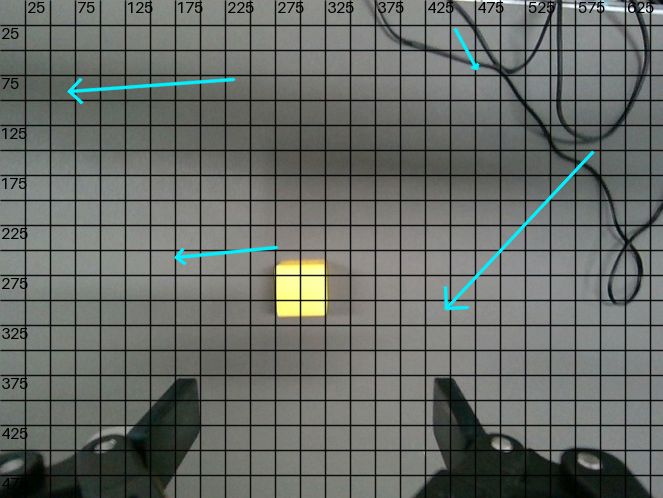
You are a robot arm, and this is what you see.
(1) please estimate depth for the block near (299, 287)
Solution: 15.5 in
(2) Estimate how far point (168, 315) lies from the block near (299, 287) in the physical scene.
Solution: 6.5 in
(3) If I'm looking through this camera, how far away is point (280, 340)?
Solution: 17.7 in
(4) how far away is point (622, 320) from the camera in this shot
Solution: 17.8 in
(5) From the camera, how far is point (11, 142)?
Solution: 16.9 in
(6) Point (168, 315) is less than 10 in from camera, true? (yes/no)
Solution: no
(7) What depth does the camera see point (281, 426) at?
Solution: 18.0 in
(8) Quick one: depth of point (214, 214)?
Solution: 17.2 in
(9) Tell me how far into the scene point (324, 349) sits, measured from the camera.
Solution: 17.7 in
